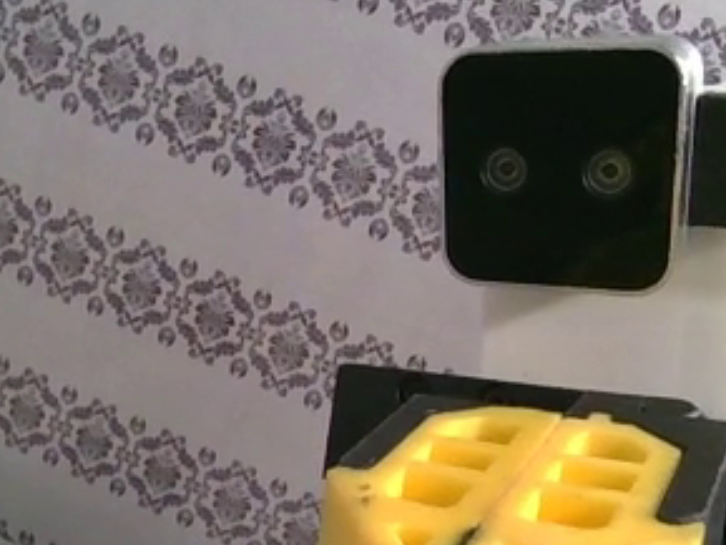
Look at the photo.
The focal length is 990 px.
How much farther away does pixel (634, 26) sit than pixel (493, 295)?
[1] 20.7 centimeters
[2] 45.1 centimeters

2

Along the viewing direction, how far away is pixel (219, 154)?
[1] 20.0 centimeters
[2] 30.4 centimeters
[3] 70.3 centimeters
[4] 46.2 centimeters

3

What's the camera's distance to pixel (395, 473)?
[1] 25.8 centimeters
[2] 13.4 centimeters

2

Of pixel (13, 465) and pixel (717, 345), which one is farther from the camera?
[1] pixel (13, 465)
[2] pixel (717, 345)

1

Tell me the distance from the viewpoint to pixel (280, 526).
[1] 22.1 centimeters
[2] 74.0 centimeters
[3] 40.5 centimeters

2

